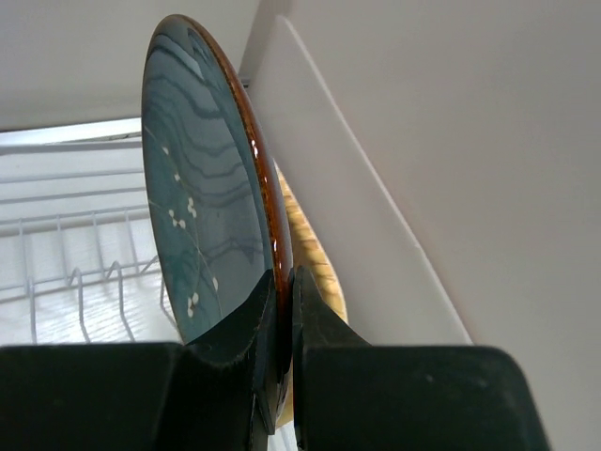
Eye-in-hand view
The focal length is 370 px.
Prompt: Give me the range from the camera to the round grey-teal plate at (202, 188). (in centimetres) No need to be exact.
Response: roughly 19 centimetres

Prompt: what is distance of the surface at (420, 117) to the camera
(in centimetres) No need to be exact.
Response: roughly 31 centimetres

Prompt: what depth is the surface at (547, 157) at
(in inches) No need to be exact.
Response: roughly 10 inches

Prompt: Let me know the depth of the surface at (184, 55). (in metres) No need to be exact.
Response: roughly 0.16 metres

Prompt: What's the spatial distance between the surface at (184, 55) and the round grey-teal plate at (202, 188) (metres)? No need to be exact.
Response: roughly 0.06 metres

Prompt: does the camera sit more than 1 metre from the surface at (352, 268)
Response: no

